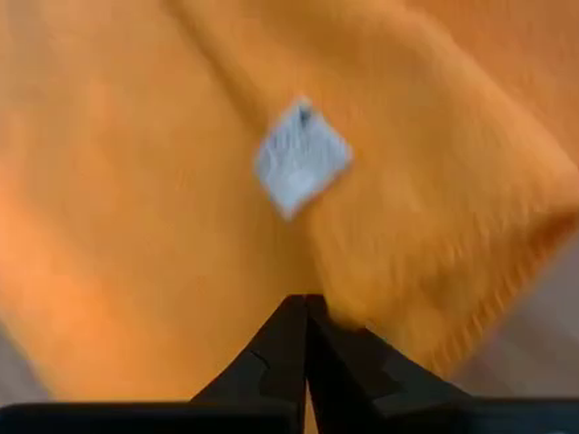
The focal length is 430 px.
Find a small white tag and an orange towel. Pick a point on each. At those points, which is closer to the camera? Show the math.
Small white tag: at (305, 152), depth ≈ 11.0 cm
Orange towel: at (64, 119), depth ≈ 15.5 cm
Depths: 11.0 < 15.5
Closer to the camera: small white tag
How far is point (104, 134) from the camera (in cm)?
14.8
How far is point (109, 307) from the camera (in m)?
0.144
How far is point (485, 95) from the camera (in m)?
0.095
